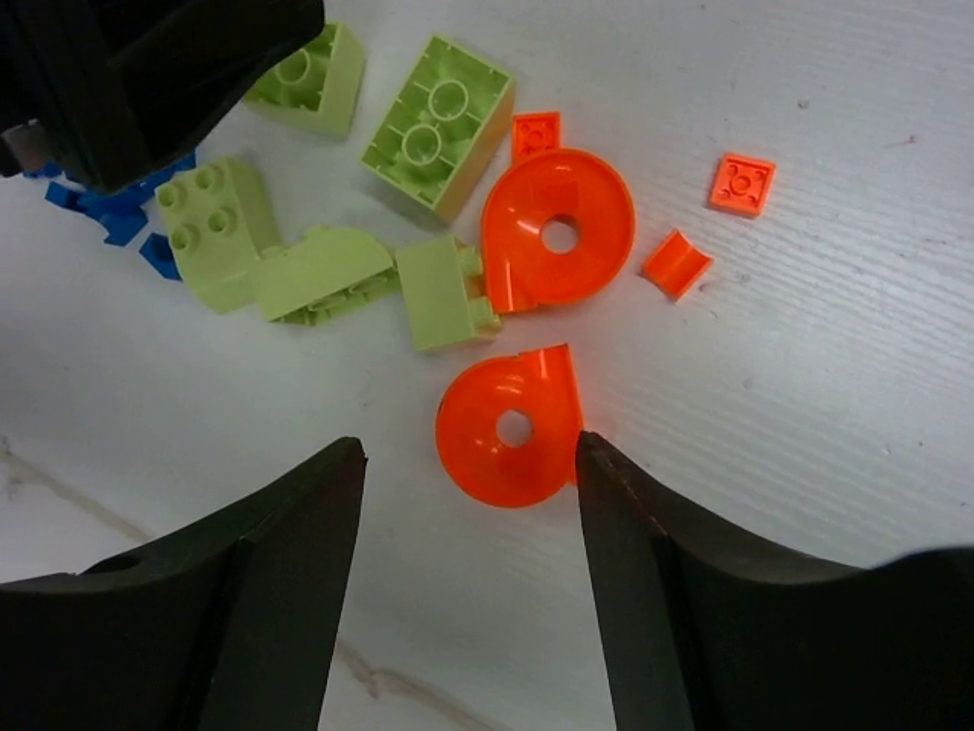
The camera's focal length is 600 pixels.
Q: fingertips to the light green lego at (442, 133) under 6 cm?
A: nope
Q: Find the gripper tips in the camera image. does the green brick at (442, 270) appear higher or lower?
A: higher
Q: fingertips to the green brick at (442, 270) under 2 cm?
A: nope
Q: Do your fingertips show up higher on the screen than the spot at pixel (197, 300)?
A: nope
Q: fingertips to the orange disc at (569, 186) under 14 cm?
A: yep
